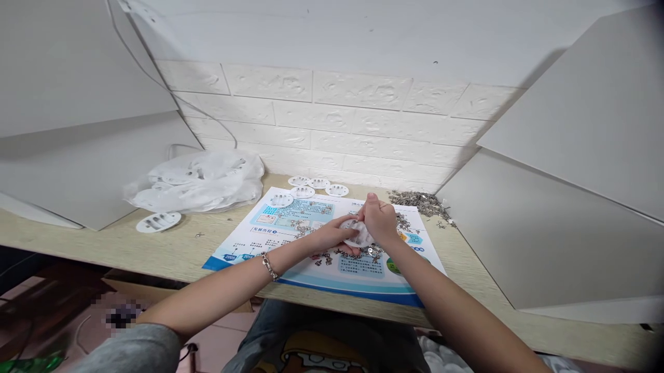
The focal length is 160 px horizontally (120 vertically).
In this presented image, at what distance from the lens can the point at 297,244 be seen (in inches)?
10.52

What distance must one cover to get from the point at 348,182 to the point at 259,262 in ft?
1.294

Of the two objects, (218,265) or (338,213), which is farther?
(338,213)

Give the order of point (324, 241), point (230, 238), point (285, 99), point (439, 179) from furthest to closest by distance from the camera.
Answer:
point (439, 179), point (285, 99), point (230, 238), point (324, 241)

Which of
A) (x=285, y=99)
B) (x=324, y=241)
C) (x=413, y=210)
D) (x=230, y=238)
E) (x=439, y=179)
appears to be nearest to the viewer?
(x=324, y=241)

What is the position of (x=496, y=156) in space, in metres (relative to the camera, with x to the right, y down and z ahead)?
(0.361, -0.088, 0.348)

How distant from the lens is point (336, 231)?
28.1 centimetres

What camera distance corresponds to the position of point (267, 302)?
1.337 ft

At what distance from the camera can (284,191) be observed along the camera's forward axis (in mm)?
475

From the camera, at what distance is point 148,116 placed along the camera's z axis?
388mm

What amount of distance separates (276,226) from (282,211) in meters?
0.056

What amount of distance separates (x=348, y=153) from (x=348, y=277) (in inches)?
15.14

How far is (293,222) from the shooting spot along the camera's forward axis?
1.278ft

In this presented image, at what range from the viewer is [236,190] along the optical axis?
37.8 cm

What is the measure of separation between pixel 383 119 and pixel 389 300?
1.514 ft

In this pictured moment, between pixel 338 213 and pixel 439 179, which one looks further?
pixel 439 179

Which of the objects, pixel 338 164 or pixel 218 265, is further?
pixel 338 164

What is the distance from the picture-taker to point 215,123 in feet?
1.541

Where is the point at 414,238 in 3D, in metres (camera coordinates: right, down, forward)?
(0.201, 0.152, 0.375)

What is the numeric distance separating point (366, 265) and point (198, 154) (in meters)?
0.563

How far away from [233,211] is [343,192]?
30.2 centimetres

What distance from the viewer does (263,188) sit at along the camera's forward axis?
0.490 meters

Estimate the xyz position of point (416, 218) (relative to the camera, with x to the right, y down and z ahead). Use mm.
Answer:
(236, 106, 431)
